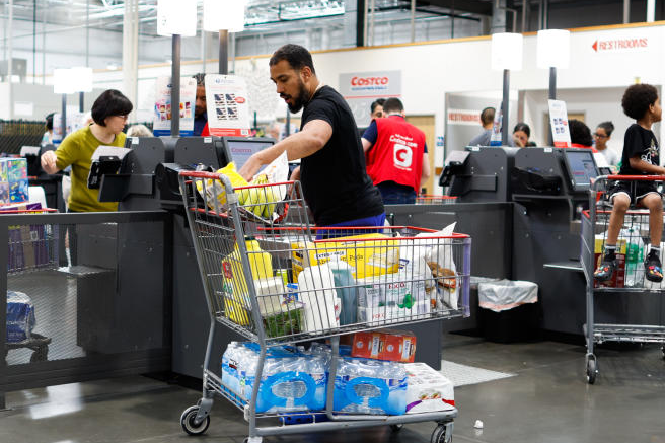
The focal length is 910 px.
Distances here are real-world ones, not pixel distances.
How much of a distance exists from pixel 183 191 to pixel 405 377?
3.68 feet

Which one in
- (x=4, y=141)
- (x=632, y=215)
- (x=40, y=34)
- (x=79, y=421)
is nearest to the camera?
(x=79, y=421)

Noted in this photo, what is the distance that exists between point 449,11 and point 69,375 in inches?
779

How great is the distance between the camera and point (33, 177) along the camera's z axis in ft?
31.1

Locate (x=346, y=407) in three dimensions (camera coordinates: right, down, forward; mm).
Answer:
(52, 718, 3533)

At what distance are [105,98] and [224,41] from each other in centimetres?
71

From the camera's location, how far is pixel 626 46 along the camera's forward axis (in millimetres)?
12114

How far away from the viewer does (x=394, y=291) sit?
3419mm

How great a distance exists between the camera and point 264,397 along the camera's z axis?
11.1ft

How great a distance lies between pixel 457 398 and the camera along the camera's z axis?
456 cm

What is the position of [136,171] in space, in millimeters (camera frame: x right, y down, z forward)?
(-1011, -256, 4660)

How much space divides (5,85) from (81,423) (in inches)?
560

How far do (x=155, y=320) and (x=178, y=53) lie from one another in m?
1.44

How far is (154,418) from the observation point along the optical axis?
4.02m

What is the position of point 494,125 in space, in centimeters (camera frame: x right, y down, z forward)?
(172, -103, 977)

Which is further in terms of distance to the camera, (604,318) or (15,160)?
(604,318)

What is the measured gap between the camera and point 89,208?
4858 millimetres

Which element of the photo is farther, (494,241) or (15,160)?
(494,241)

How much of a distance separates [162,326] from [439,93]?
10.2 m

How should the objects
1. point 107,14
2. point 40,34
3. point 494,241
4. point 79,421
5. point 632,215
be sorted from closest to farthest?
point 79,421 < point 632,215 < point 494,241 < point 40,34 < point 107,14

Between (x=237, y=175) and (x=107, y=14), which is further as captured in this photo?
(x=107, y=14)

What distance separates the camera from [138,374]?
4.61 m

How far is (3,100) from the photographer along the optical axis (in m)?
16.8
